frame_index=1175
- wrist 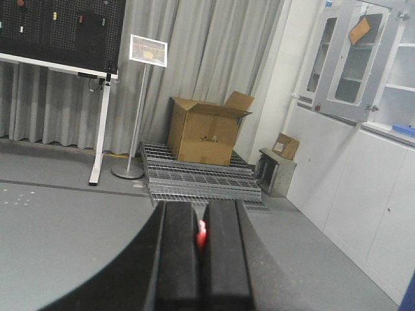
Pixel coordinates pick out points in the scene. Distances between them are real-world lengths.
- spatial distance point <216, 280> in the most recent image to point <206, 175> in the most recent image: 2.6 metres.
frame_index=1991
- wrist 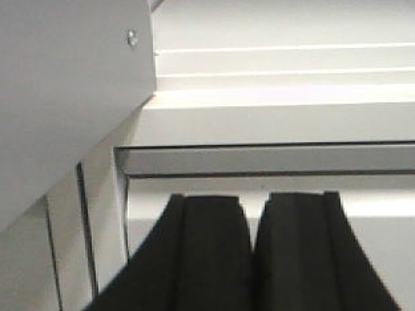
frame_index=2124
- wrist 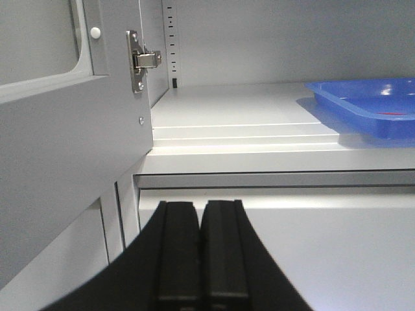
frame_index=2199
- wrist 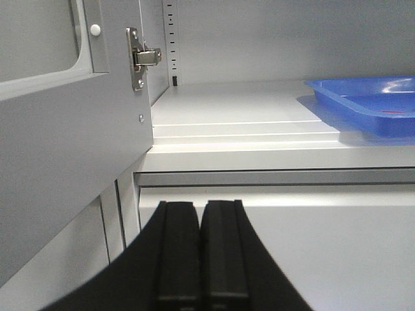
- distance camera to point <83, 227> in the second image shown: 0.4 metres.
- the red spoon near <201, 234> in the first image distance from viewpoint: 0.1 metres.
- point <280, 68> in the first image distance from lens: 3.2 metres.
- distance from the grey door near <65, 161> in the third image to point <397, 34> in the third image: 0.8 metres.
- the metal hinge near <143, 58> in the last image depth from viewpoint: 0.3 metres.
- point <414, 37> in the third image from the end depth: 0.4 metres.
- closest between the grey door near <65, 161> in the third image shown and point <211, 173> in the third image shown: The grey door near <65, 161> in the third image shown.
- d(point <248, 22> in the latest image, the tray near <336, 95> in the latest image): 0.4 metres.
